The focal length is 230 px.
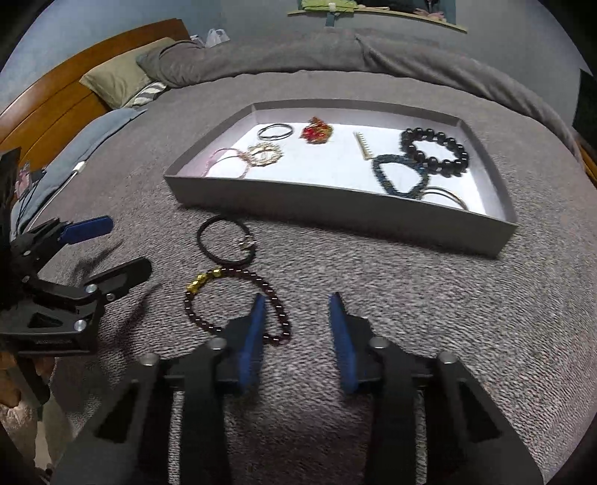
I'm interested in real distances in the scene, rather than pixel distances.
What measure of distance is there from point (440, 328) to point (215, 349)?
0.375ft

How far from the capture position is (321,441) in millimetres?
79

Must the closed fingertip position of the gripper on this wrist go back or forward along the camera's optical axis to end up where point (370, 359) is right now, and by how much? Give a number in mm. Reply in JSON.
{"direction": "back", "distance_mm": 58}

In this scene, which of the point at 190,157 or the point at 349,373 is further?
the point at 190,157

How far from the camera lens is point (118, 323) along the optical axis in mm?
129

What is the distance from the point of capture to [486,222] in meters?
0.106

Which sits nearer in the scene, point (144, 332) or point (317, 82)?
point (144, 332)

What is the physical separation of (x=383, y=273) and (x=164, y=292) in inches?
5.87

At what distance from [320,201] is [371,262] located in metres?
0.050

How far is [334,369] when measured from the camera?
10.1 centimetres

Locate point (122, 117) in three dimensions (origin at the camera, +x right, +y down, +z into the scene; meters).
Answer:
(-0.671, -0.493, 0.598)

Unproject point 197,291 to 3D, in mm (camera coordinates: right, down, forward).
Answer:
(-65, 31, 142)

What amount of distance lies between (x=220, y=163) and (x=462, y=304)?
0.266 metres

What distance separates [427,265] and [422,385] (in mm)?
85

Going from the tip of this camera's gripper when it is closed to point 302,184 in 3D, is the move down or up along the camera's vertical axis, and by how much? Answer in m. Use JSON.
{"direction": "up", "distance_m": 0.074}

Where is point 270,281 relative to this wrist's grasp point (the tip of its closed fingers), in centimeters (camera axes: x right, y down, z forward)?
(-1.6, -1.4, 1.0)

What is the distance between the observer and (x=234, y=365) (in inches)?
2.74

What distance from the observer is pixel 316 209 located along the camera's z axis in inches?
5.93

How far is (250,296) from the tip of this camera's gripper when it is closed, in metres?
0.029

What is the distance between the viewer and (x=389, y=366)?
0.065m

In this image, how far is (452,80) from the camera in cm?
39.1

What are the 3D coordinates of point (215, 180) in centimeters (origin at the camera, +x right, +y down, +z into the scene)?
(-5.9, -4.8, 15.9)

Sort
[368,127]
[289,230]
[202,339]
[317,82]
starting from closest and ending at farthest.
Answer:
[202,339], [289,230], [368,127], [317,82]

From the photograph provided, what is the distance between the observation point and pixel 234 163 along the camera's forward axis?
23.9 cm

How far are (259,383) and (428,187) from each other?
0.632 feet

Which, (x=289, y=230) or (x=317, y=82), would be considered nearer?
(x=289, y=230)

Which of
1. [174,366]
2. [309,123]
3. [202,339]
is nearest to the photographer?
[174,366]
